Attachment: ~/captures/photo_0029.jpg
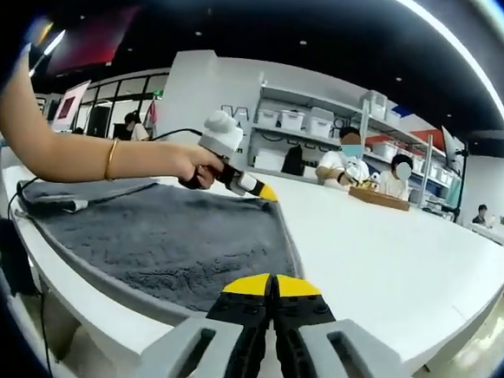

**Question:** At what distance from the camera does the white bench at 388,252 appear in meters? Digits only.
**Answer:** 0.230

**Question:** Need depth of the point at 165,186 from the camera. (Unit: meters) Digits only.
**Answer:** 0.397

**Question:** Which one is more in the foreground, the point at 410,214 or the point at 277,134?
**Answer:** point at 410,214

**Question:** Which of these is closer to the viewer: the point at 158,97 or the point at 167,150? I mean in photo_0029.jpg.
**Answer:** point at 167,150

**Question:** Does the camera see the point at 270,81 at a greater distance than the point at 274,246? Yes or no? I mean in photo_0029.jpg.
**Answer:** yes

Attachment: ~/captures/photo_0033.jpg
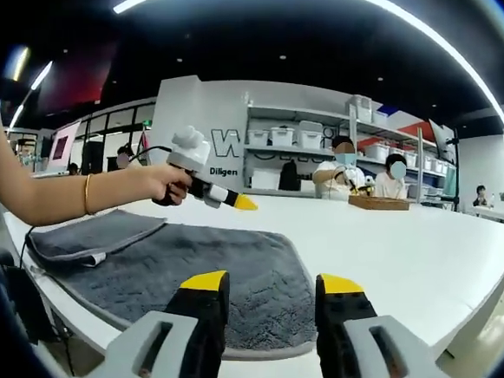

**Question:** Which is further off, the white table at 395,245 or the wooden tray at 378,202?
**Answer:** wooden tray

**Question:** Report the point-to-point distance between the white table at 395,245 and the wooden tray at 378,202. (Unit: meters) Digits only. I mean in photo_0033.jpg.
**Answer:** 0.608

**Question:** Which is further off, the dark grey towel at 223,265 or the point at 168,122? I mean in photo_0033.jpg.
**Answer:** point at 168,122

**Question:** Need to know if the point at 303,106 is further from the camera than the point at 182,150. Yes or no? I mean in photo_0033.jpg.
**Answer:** yes

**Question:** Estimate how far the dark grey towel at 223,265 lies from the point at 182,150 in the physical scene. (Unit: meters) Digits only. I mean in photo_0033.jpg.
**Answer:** 0.201

